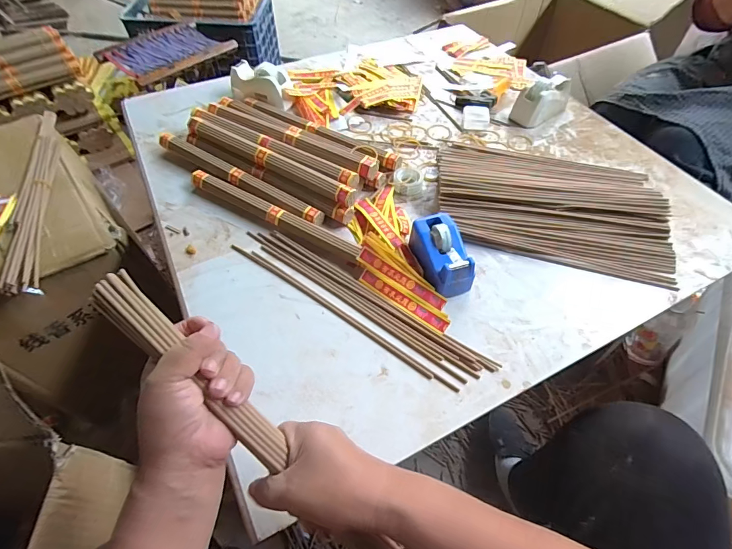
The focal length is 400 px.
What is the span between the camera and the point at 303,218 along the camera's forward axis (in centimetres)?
55.3

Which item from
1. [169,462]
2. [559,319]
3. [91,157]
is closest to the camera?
[169,462]

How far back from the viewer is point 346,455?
0.276m

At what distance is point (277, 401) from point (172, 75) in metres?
1.060

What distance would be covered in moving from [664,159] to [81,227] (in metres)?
0.943

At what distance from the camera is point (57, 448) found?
40.1 centimetres

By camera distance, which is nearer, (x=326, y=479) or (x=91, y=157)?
(x=326, y=479)

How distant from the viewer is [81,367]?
70.0 cm

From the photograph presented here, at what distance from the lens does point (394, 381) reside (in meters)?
0.434

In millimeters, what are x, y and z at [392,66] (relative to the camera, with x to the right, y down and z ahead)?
(56, -432, 838)

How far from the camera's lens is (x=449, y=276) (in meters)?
0.471

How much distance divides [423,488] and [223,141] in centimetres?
56.4

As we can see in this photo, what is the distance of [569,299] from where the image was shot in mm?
501

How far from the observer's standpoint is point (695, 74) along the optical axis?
78.9 cm

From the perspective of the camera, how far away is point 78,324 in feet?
2.102

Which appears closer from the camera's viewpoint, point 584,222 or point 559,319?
point 559,319

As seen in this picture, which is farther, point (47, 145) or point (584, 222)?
point (47, 145)

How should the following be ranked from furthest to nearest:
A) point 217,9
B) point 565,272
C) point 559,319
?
point 217,9
point 565,272
point 559,319

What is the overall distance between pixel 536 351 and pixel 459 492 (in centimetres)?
24.0

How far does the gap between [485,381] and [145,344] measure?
0.332m

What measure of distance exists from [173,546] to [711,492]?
0.447 metres

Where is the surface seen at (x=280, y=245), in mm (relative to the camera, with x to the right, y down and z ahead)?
(-116, -40, 547)

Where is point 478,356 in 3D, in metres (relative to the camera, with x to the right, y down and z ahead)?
(0.128, 0.093, 0.450)
